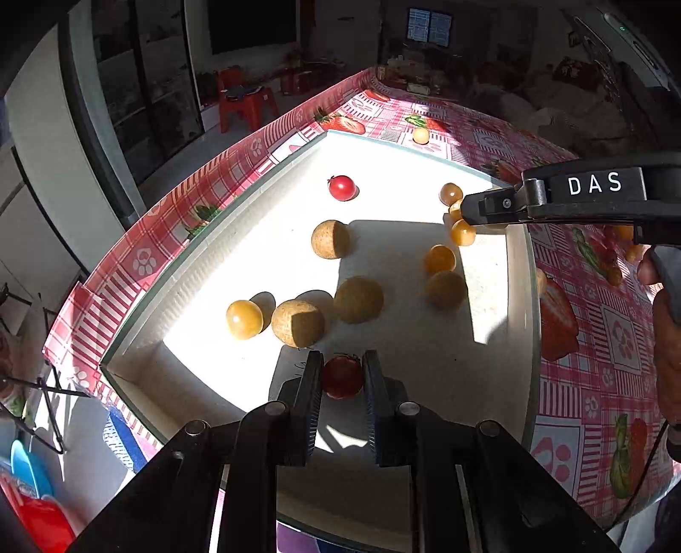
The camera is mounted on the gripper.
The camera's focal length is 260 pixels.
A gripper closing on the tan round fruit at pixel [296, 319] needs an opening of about 27 mm.
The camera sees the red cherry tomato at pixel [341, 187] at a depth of 204 mm.
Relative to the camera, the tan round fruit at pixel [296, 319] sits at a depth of 125 mm.
